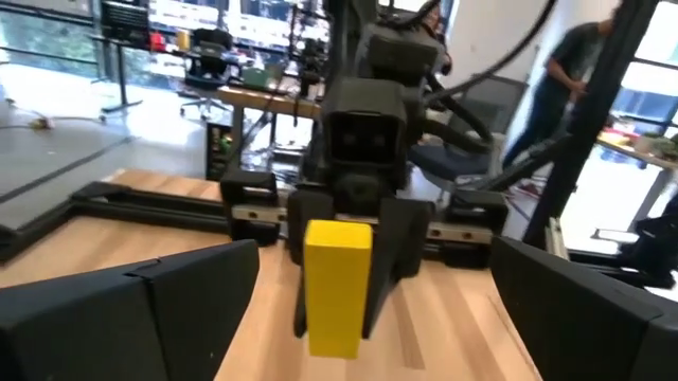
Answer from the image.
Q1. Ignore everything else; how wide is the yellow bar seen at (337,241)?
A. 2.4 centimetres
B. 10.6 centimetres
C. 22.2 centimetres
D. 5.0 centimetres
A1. A

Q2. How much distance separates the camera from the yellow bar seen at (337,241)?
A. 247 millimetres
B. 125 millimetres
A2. B

